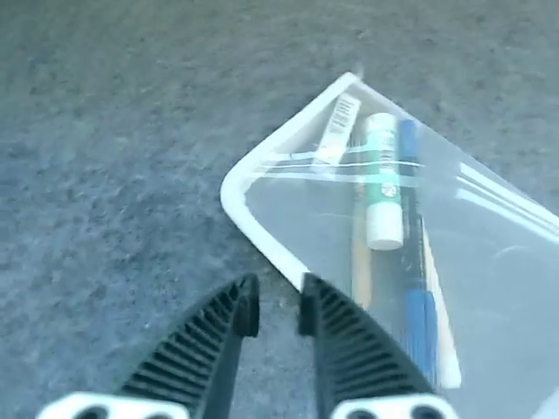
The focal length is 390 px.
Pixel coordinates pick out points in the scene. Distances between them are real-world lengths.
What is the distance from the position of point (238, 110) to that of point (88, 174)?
0.11 metres

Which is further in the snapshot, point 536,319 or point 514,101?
point 514,101

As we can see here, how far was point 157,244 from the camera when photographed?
25.0 cm

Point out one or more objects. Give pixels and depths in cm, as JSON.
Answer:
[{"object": "small white block", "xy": [336, 131], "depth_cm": 27.3}, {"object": "wooden stick", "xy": [360, 271], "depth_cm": 23.3}, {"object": "pouch", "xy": [254, 230], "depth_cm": 22.6}, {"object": "blue pen", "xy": [418, 315], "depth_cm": 22.0}, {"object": "glue stick", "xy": [382, 187], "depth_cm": 25.3}]

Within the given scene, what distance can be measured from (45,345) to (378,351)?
0.717 feet

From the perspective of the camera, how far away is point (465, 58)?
0.29 metres

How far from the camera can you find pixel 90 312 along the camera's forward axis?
0.773 ft

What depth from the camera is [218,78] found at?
30.2 centimetres

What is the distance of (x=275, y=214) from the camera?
0.25m

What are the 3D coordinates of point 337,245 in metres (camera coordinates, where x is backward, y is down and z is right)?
(-0.240, 0.022, 0.029)

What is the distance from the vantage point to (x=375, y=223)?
24.4 centimetres

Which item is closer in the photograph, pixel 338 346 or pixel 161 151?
pixel 338 346

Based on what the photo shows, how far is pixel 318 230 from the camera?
9.64 inches

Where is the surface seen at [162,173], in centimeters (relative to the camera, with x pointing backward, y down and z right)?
(-27.2, -2.5, -8.8)

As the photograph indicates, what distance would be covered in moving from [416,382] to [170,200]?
21.3 centimetres

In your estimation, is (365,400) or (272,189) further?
(272,189)

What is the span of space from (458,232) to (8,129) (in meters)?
0.33

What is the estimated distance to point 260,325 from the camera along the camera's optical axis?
22.5cm
